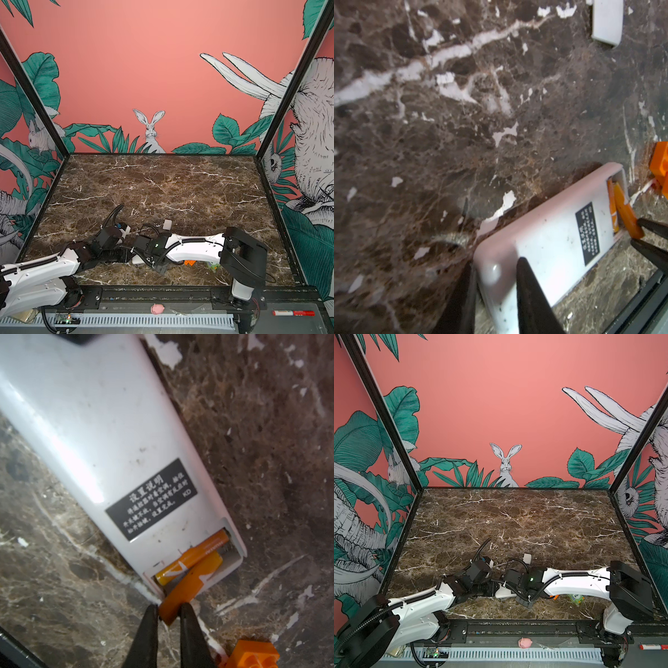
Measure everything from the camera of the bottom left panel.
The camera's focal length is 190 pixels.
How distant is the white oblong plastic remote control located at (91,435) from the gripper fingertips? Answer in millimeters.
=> 84 mm.
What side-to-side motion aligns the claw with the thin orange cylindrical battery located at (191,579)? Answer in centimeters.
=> Right: 1.3 cm.
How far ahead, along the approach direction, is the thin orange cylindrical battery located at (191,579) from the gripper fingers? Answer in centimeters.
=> 0.7 cm.
